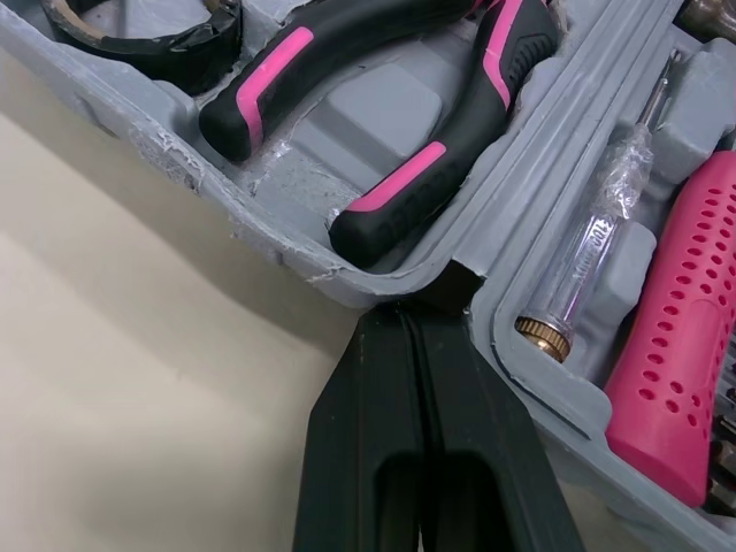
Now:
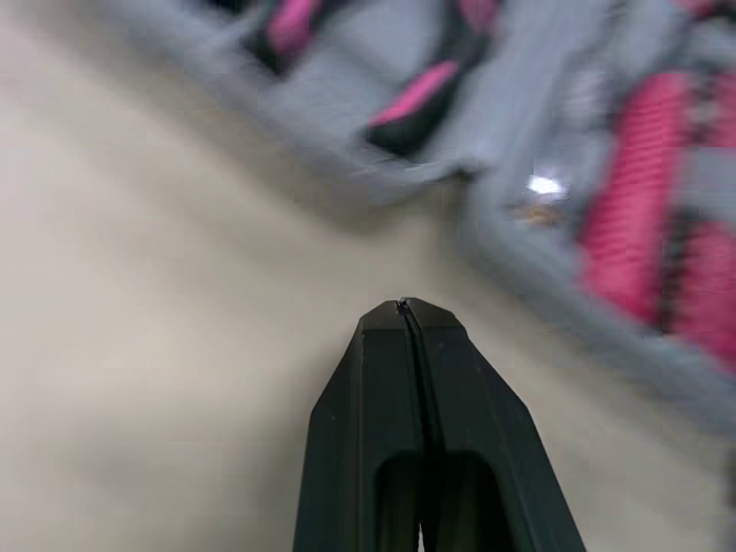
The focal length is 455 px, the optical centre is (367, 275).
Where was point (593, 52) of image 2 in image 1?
[630, 129]
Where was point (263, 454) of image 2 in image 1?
out of view
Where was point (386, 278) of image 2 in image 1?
hidden
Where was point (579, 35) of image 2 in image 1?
[612, 108]
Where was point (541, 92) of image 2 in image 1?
[558, 180]
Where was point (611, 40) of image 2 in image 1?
[653, 114]
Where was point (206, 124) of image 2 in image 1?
[146, 209]
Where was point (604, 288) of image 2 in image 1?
[630, 446]
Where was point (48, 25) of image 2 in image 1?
out of view
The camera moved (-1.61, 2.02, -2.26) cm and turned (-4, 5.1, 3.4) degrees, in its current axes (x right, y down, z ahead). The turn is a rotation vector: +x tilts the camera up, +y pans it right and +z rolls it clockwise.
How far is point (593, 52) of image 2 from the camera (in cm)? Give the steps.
In image 1: (630, 129)
Lens distortion: small
With the camera's turn undone = (630, 129) rotated by (4, -5.1, -3.4) degrees = (575, 87)
Disparity in y = 87 - 52 = 35 px
Pixels from centre = 87 - 275 = -188 px
Depth = (focal length * move down - pixels from centre * move ahead) / disparity = (455 * 2.02 - (-188) * (-2.26)) / 35 = (919.1 - 424.88) / 35 = 494.22 / 35 = 14.1 cm
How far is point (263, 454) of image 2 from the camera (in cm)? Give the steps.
In image 1: out of view, so can't triangulate
Estimated depth: about 9.7 cm
